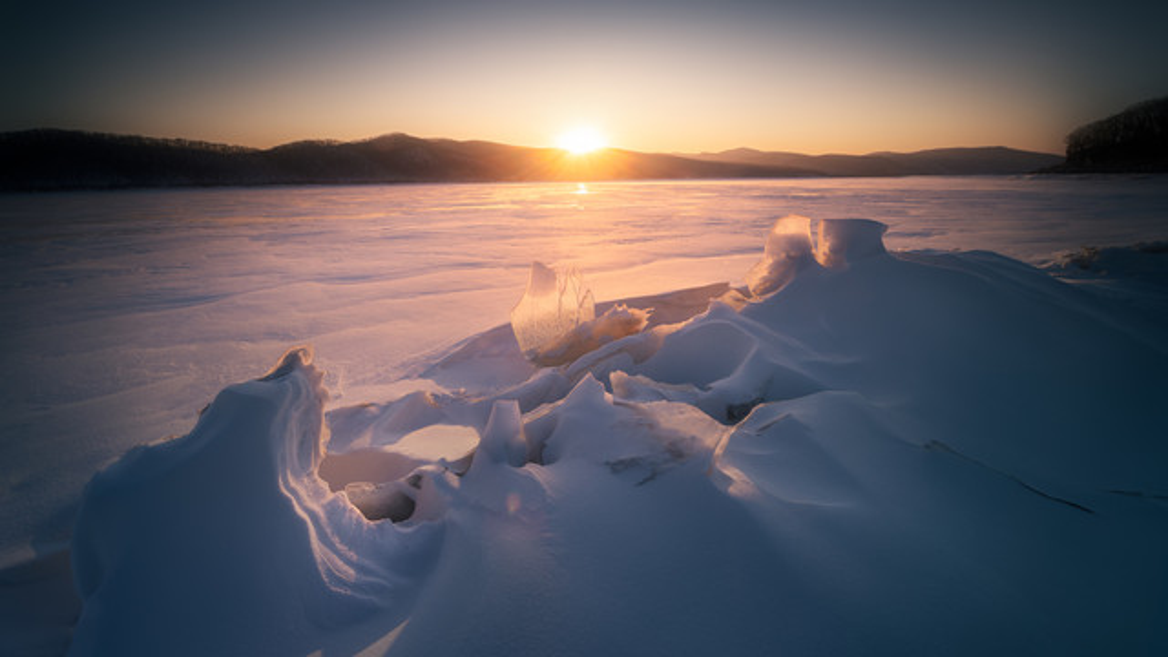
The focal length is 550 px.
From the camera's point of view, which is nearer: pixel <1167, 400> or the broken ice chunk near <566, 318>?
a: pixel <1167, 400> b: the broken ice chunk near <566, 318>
a

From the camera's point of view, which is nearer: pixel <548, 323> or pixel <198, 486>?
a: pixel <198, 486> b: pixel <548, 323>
a

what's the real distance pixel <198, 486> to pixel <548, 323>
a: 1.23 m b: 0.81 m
a

